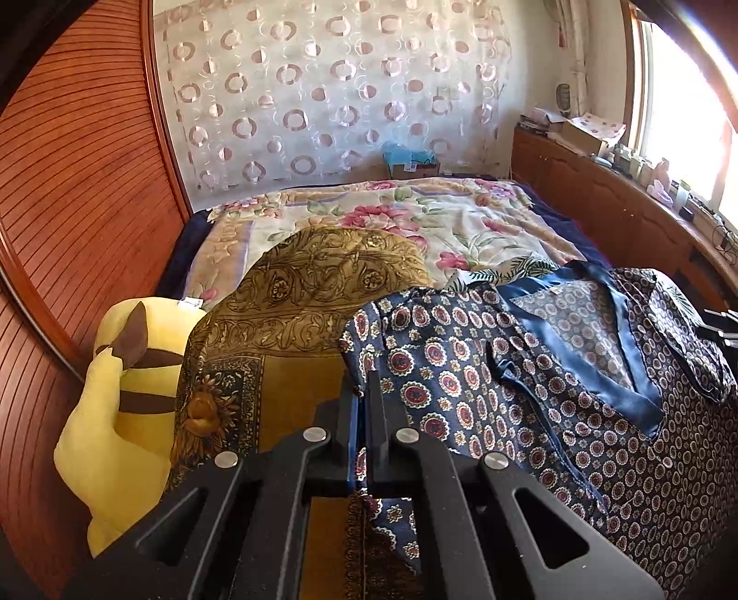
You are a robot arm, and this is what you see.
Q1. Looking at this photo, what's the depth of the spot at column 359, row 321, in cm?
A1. 15.7 centimetres

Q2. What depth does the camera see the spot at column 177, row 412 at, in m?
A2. 0.155 metres

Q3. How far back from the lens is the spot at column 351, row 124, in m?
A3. 1.471 metres

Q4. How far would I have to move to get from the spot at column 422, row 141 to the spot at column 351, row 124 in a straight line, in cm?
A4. 46.9 centimetres

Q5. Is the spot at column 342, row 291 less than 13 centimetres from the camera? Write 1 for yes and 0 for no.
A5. 0

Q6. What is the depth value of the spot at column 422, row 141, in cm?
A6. 158.9 centimetres

